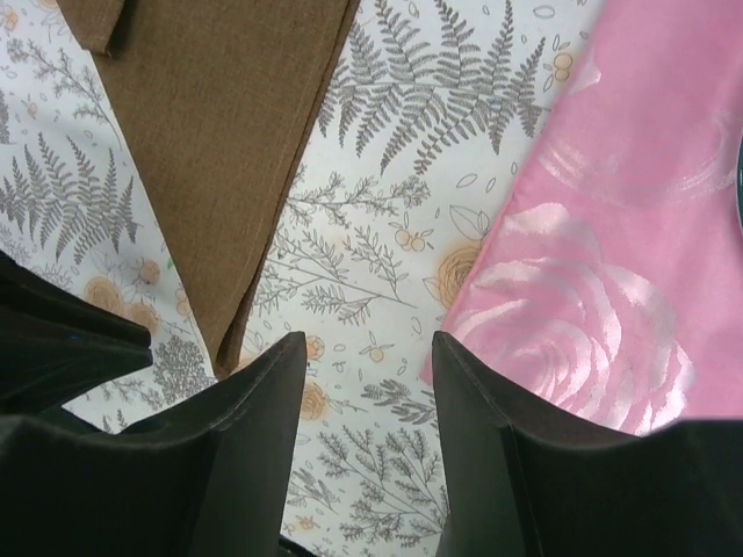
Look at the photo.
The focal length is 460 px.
Query: How far is the brown cloth napkin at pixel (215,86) laterally from where the fingertips are?
a. 0.10m to the right
b. 0.10m to the left
Result: b
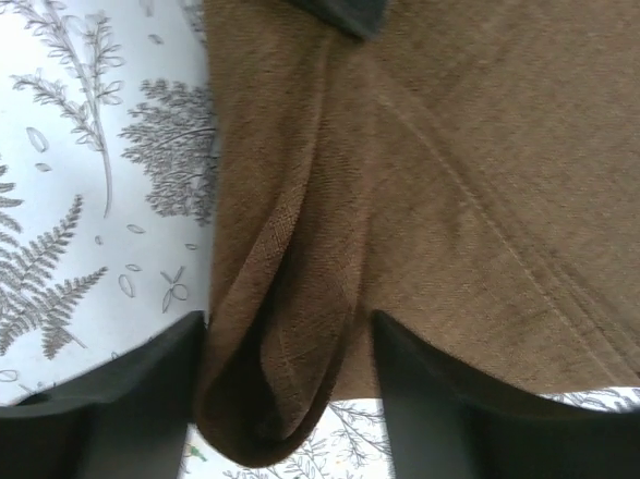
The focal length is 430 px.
Query: How far is the brown cloth napkin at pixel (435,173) laterally from where the fingertips are?
a. 0.05m to the left
b. 0.05m to the right
Result: b
